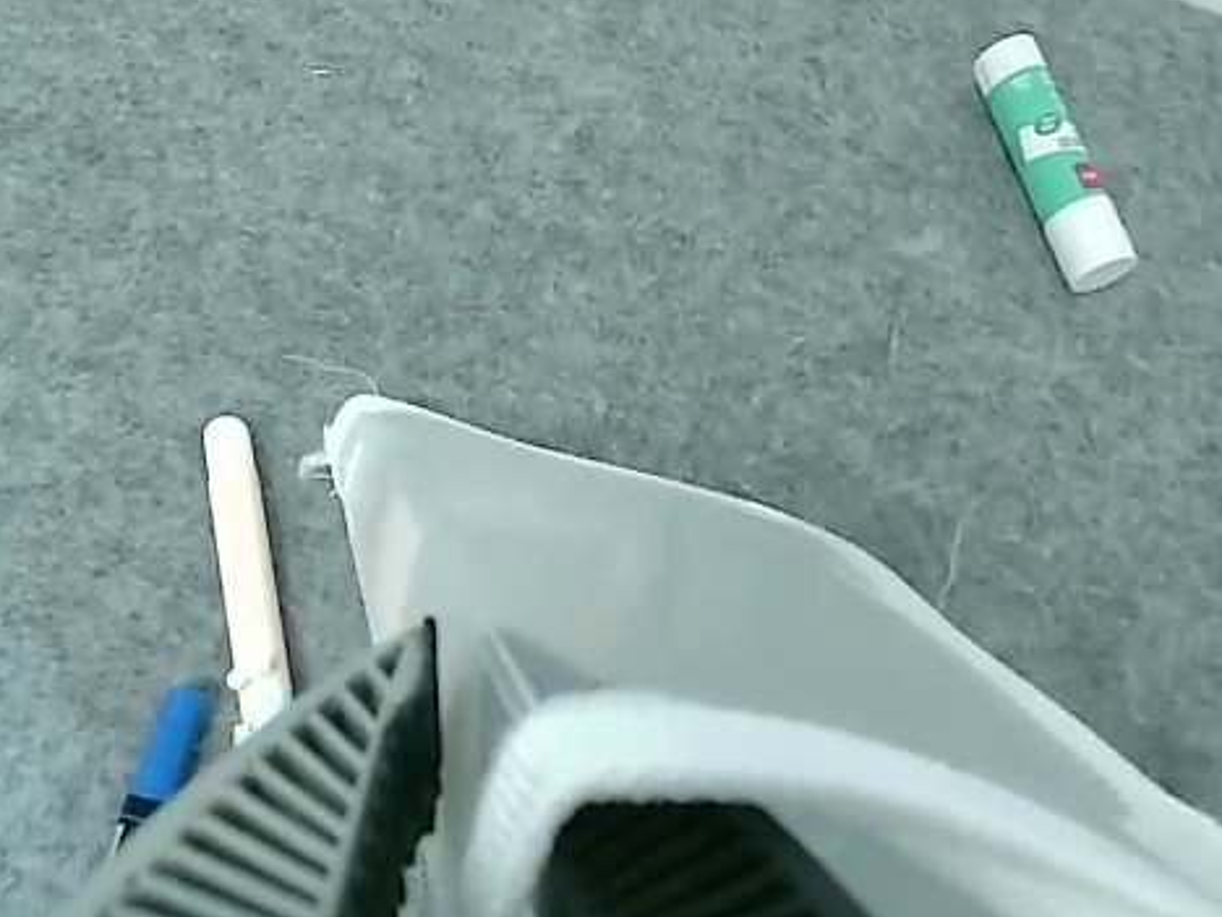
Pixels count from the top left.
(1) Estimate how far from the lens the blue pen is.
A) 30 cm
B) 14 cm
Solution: A)
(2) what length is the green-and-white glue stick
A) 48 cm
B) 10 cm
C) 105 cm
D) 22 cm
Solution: B)
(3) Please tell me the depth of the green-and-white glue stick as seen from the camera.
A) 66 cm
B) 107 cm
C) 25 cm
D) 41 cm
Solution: D)
